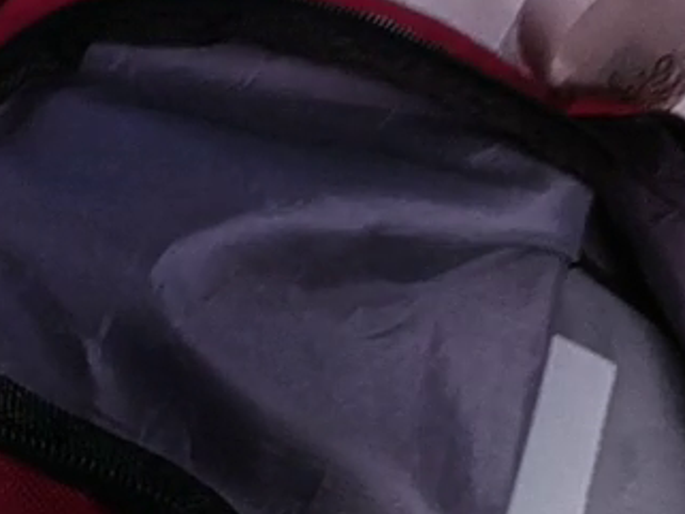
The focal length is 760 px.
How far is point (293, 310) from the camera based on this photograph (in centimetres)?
15.2

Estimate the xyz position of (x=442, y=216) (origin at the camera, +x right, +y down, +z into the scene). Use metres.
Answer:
(0.024, -0.010, 0.178)

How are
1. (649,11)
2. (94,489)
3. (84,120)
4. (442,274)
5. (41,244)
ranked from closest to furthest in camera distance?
1. (94,489)
2. (41,244)
3. (84,120)
4. (442,274)
5. (649,11)

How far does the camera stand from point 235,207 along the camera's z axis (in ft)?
0.494

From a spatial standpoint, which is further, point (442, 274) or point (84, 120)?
point (442, 274)

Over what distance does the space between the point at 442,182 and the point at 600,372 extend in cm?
8.2

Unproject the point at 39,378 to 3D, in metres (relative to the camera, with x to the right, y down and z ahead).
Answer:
(-0.051, 0.021, 0.120)

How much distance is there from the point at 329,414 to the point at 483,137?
0.281 ft

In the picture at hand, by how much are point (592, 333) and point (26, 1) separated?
218 mm

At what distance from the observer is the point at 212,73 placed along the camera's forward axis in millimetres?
168

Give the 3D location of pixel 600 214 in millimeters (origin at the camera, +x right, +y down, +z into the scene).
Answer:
(102, -17, 286)

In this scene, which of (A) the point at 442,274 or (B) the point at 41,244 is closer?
(B) the point at 41,244

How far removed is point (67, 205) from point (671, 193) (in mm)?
216

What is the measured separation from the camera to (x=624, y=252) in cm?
28.6

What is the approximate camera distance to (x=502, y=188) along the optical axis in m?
0.191

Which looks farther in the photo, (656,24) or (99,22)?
(656,24)

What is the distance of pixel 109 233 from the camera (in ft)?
0.454

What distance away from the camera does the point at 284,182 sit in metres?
0.159

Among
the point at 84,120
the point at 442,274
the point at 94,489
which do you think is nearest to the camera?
the point at 94,489

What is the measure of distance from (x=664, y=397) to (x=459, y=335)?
0.128 metres

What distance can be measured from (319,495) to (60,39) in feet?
0.385

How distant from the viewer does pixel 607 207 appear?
11.10 inches

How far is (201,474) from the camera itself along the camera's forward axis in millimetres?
131
